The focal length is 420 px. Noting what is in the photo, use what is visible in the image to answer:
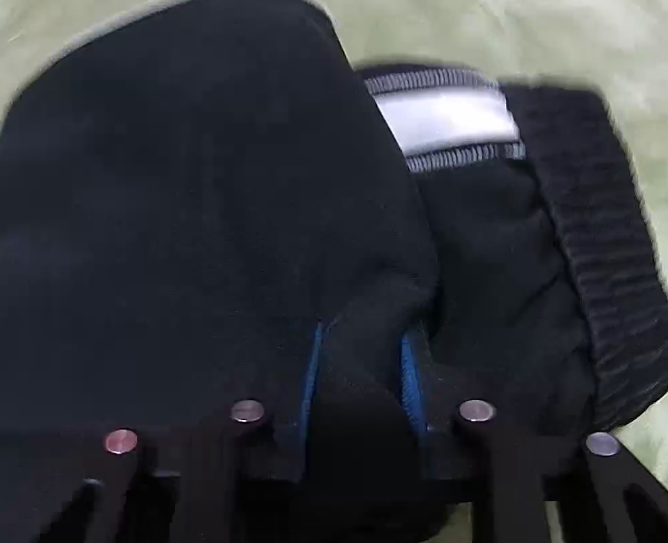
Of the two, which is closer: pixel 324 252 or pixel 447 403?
pixel 447 403

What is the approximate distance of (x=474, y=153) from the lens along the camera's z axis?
0.151 m

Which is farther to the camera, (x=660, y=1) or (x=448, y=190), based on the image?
(x=660, y=1)

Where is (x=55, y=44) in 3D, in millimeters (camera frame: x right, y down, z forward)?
(-394, -296, 417)

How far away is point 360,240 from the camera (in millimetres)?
136

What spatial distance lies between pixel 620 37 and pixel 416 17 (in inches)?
7.54

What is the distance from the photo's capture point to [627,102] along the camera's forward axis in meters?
0.223

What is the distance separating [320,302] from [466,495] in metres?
0.075

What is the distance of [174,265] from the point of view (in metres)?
0.142

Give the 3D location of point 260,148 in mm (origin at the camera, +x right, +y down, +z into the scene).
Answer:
(-29, -47, 154)

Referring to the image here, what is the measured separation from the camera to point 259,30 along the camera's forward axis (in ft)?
0.561

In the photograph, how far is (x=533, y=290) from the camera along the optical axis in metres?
0.128

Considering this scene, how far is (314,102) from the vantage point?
0.517 ft

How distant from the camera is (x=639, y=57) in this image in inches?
9.71

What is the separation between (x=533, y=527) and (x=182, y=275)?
12.9 cm

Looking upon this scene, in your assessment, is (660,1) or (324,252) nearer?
(324,252)

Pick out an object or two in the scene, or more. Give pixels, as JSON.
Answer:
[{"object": "ribbed waistband", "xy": [603, 240]}]

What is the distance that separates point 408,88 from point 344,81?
0.103ft
